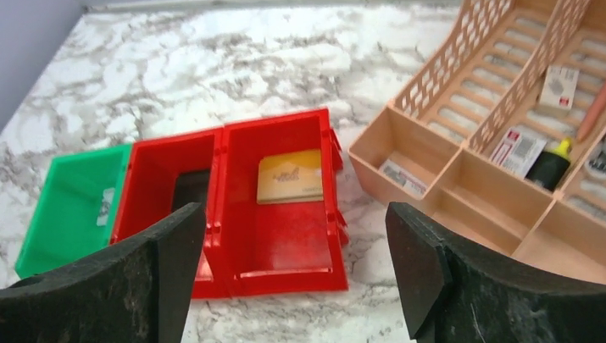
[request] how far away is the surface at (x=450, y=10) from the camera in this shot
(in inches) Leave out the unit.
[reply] 20
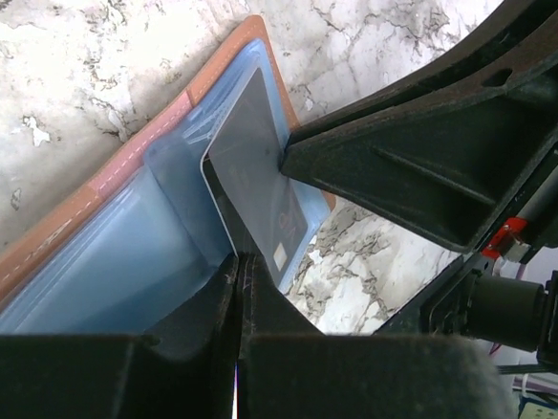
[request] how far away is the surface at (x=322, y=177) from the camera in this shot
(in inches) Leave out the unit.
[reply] 7
